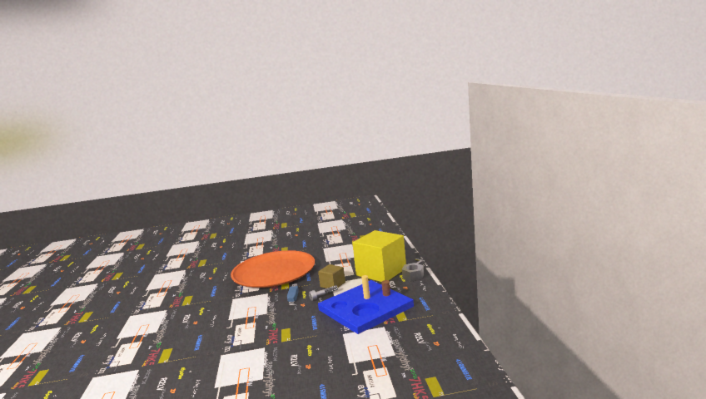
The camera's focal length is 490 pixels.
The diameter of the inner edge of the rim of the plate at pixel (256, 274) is 145 millimeters.
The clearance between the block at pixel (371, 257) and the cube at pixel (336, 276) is 31 millimeters.
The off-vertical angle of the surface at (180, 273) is 90°.
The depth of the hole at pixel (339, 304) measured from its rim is 5 millimeters.
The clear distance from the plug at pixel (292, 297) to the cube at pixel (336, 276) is 36 millimeters.
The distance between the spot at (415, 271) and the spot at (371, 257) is 74 millimeters.
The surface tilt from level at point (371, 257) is 90°.
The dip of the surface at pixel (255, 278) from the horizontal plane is 0°.
